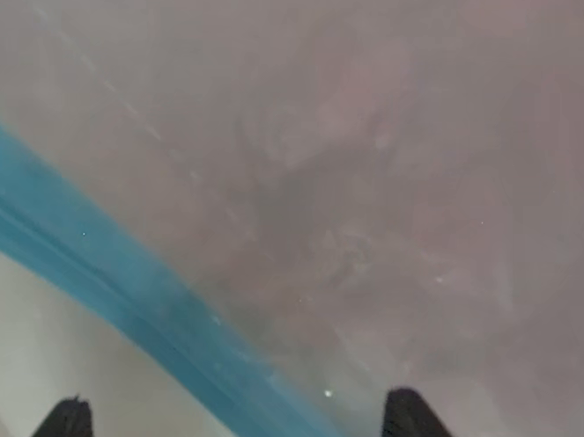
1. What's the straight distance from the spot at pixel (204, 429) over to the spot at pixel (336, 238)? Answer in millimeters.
50
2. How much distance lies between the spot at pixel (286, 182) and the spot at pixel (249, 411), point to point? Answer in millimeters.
47
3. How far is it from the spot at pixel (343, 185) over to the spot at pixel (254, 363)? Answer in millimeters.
43
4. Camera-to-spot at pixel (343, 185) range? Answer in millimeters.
139
